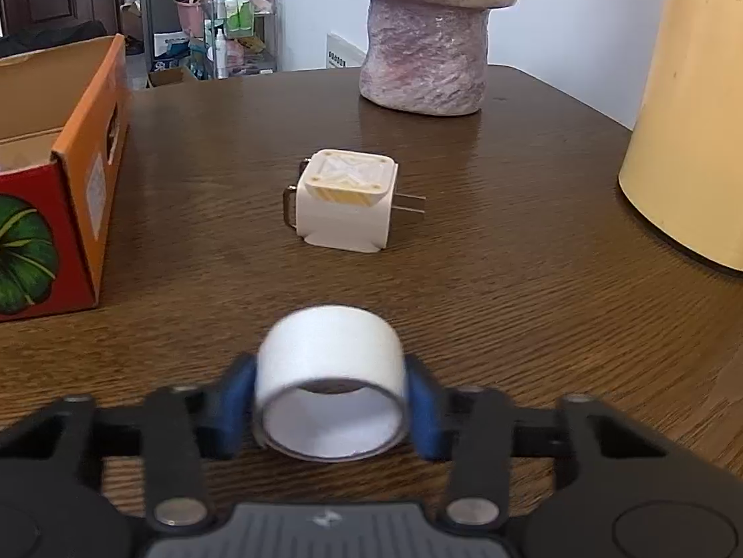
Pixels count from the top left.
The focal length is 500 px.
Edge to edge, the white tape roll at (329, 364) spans 3.6 centimetres.
